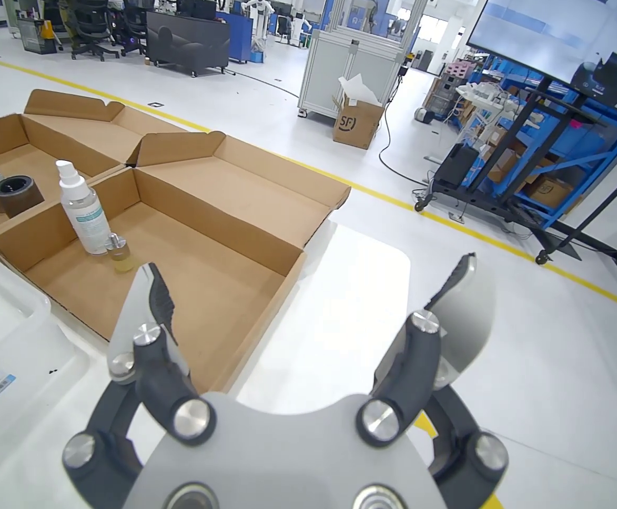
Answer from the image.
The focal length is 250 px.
measured depth of the spot at pixel (66, 417): 0.22 m
camera depth of the spot at pixel (185, 67): 2.85 m
Euclidean the spot at pixel (493, 108)–the spot at pixel (109, 405): 2.36 m
greater camera distance (the spot at pixel (109, 405), the spot at pixel (49, 282)): The spot at pixel (49, 282)
farther item, the spot at pixel (493, 108) vs the spot at pixel (362, 91): The spot at pixel (362, 91)
estimated 3D distance, the spot at pixel (66, 417) to the spot at pixel (362, 91): 2.51 m
distance from camera to the spot at pixel (53, 30): 2.72 m
